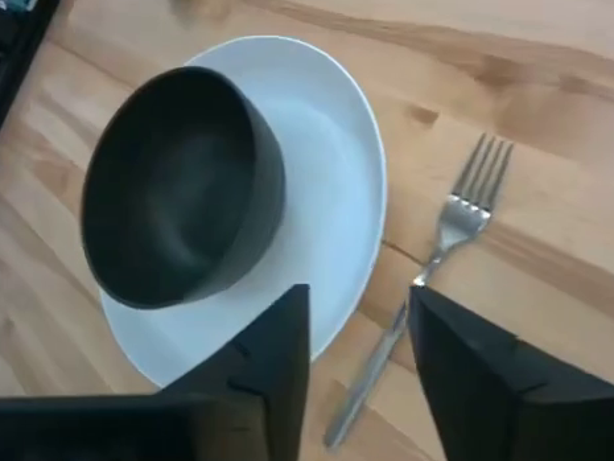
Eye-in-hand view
<question>i need the depth for the spot at (60,268)
Options: 212.7 cm | 20.5 cm | 44.7 cm | 97.5 cm</question>
<answer>44.7 cm</answer>
<question>What's the distance between the fork at (457,225) and the spot at (13,185)?
Options: 52.3 cm | 110.6 cm</question>
<answer>52.3 cm</answer>
<question>Depth reading at the fork at (457,225)?
Options: 24.5 cm | 17.2 cm | 34.9 cm</question>
<answer>24.5 cm</answer>
